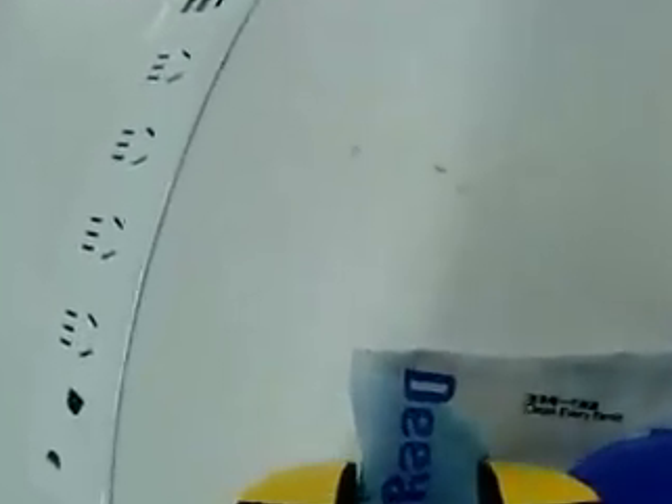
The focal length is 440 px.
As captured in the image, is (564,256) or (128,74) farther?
(128,74)

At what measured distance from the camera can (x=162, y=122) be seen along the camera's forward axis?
20.5cm

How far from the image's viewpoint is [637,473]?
0.324ft

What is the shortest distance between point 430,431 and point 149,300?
0.423 feet

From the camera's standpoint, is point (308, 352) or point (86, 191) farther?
point (86, 191)

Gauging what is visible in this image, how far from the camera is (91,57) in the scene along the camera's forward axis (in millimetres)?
240

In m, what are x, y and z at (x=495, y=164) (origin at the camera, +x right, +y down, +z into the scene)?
(0.059, -0.034, 0.159)

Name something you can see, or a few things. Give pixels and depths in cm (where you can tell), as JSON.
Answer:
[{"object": "blue-and-white wipes pack", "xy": [606, 486]}, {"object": "white power strip", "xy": [135, 218], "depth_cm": 19.5}, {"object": "white table", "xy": [482, 124], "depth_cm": 16.4}]

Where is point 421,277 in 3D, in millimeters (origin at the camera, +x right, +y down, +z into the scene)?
(30, 9, 156)

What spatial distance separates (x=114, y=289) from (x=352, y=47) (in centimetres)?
15.4

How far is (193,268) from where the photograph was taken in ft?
0.591

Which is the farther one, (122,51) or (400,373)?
(122,51)

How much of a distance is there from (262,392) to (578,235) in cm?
13.1

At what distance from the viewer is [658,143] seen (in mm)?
144

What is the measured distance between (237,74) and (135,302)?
114mm

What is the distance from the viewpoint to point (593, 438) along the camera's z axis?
4.34 inches

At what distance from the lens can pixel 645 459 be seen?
0.324 feet

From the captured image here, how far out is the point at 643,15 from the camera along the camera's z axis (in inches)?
6.23
